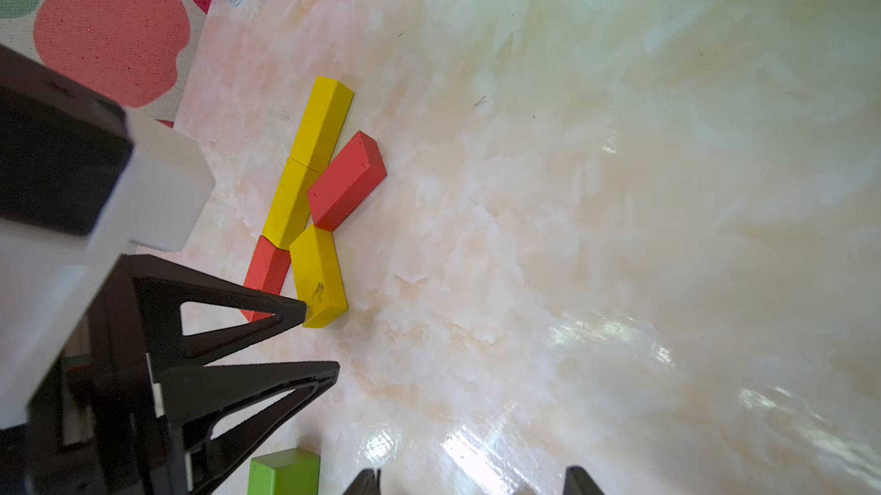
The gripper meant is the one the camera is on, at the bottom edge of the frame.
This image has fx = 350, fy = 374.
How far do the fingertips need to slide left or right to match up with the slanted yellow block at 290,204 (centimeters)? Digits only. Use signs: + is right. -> -13.3
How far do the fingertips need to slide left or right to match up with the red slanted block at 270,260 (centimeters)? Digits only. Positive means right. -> -15.2
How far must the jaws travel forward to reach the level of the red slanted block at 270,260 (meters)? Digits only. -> 0.182
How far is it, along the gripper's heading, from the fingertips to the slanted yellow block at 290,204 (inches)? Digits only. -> 7.6
